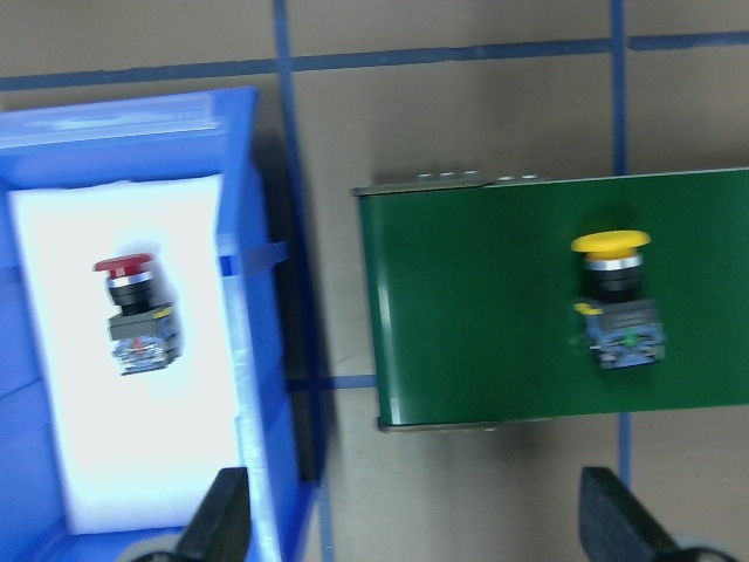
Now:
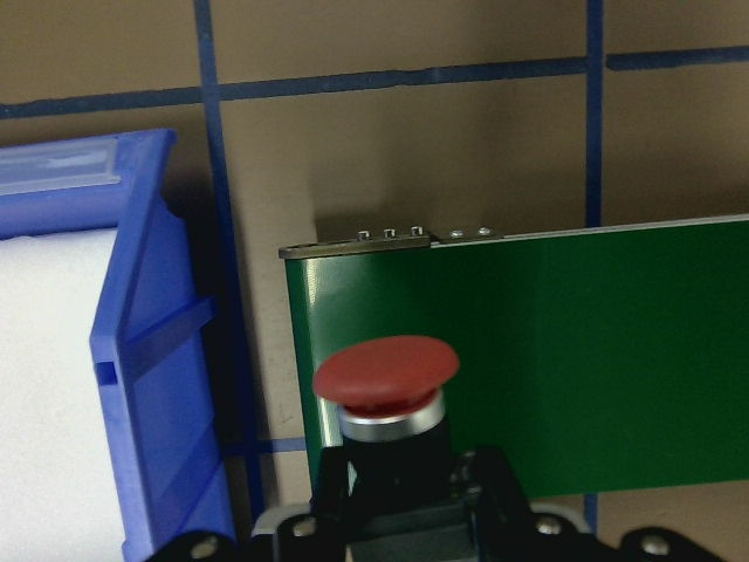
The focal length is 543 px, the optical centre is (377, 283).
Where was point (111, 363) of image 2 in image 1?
[233, 257]
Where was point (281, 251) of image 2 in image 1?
[354, 189]
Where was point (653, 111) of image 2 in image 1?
[668, 85]
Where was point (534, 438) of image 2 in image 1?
[573, 359]
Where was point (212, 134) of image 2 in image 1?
[285, 100]
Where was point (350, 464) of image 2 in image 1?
on the gripper
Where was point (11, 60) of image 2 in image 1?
[112, 33]
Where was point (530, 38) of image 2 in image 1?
[563, 21]
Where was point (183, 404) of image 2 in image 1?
[261, 329]
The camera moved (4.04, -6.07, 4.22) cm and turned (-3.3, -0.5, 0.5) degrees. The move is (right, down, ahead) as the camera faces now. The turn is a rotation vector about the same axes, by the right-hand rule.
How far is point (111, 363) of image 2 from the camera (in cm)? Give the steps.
Match in image 1: (233, 257)
Lens distortion: small
Corrected for the turn = (233, 257) rotated by (3.3, 0.5, -0.5) degrees = (237, 227)
Shift in y = 227 − 363 = -136 px
Pixels from centre = 227 − 283 = -56 px
Depth = (focal length × move down − pixels from centre × move ahead) ÷ shift = (543 × (-6.07) − (-56) × 4.22) ÷ (-136) = (-3296.01 − (-236.32)) ÷ (-136) = -3059.69 ÷ (-136) = 22.5 cm
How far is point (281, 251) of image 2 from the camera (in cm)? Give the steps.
Match in image 1: (354, 189)
Lens distortion: small
Corrected for the turn = (354, 189) rotated by (3.3, 0.5, -0.5) degrees = (358, 157)
Shift in y = 157 − 251 = -94 px
Pixels from centre = 157 − 283 = -126 px
Depth = (focal length × move down − pixels from centre × move ahead) ÷ shift = (543 × (-6.07) − (-126) × 4.22) ÷ (-94) = (-3296.01 − (-531.72)) ÷ (-94) = -2764.29 ÷ (-94) = 29.4 cm
